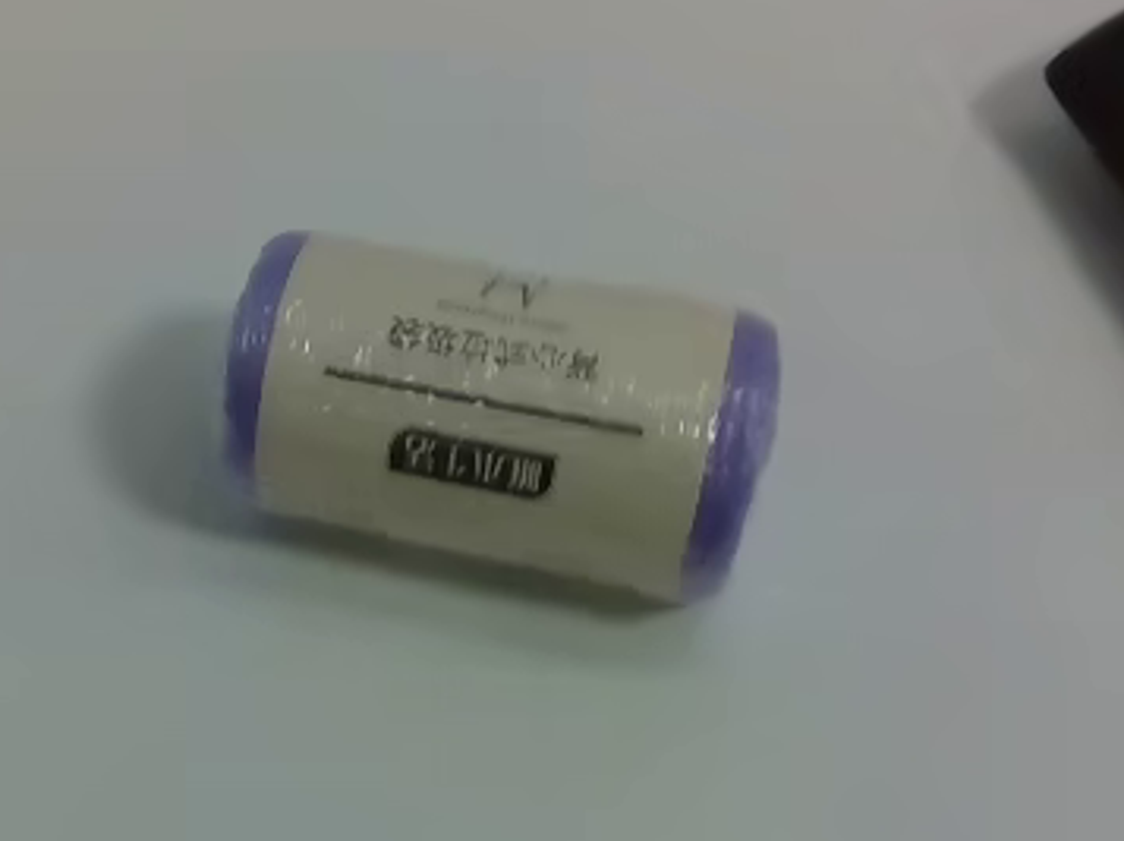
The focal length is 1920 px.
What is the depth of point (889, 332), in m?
0.48
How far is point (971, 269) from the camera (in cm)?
49.5
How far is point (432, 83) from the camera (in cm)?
52.9
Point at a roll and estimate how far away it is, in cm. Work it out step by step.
Location: (499, 417)
Edge pixels: (228, 350), (759, 470)
Span in the image = sqrt((759 - 228)^2 + (470 - 350)^2) = 544 px
Real span ≈ 11.4 cm
Depth = focal length * real span / span in the image = 1920 * 11.4 / 544 = 40.2 cm
